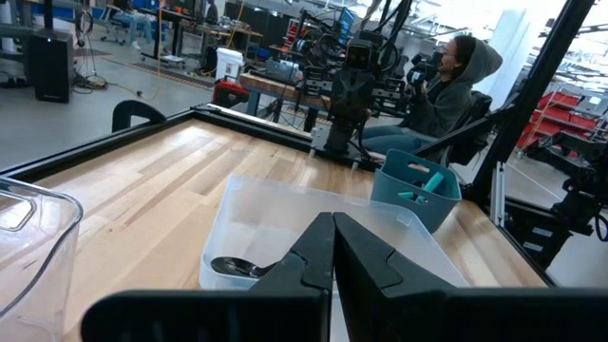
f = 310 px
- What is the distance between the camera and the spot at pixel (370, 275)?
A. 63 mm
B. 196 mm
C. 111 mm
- A. 63 mm
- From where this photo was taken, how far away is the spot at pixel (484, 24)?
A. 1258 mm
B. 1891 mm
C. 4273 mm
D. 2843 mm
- C. 4273 mm
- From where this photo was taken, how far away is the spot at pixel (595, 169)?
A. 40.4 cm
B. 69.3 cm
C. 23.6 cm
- B. 69.3 cm
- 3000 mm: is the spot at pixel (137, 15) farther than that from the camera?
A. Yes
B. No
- A. Yes
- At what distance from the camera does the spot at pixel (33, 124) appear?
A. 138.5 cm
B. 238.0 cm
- B. 238.0 cm
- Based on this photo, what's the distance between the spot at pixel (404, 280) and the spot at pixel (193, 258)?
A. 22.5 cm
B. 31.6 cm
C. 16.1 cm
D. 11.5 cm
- B. 31.6 cm
